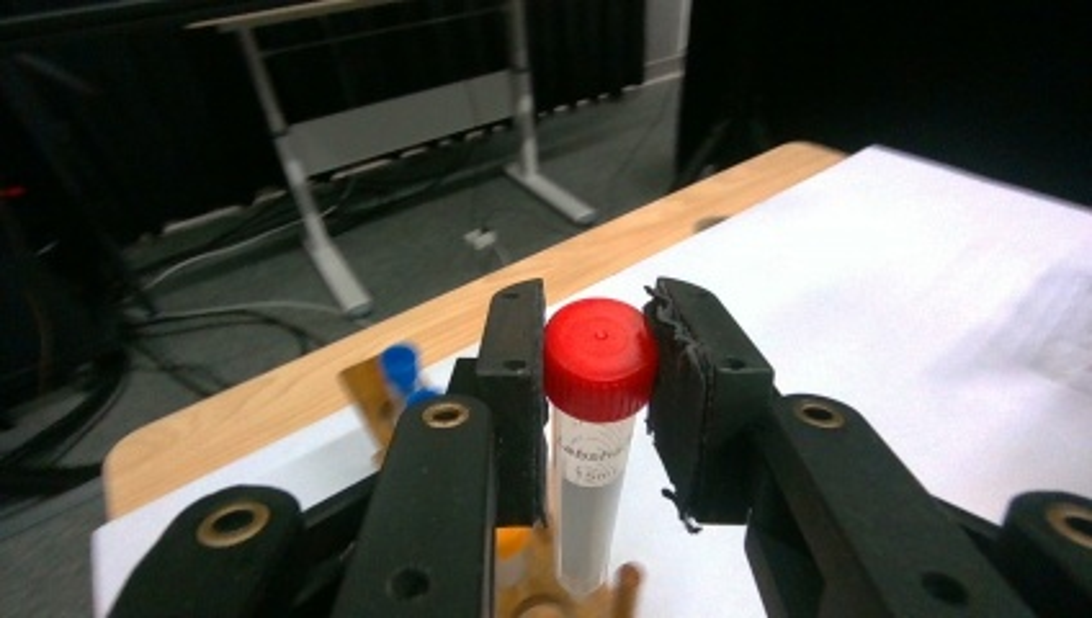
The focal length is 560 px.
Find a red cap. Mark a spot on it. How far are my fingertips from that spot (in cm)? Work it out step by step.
Where the fingertips would meet: at (593, 347), depth ~ 11.4 cm
Red cap: at (601, 343), depth ~ 8.9 cm
Ahead = object depth - fingertip depth = 8.9 - 11.4 = -2.5 cm
Right of the fingertips ~ -0.1 cm
Down from the fingertips ~ -0.2 cm
Straight-line distance = sqrt(ahead**2 + right**2 + down**2) = sqrt((-2.5)**2 + (-0.1)**2 + (-0.2)**2) = 2.5 cm
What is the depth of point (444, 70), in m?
1.933
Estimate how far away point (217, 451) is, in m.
0.387
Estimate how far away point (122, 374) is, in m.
1.333
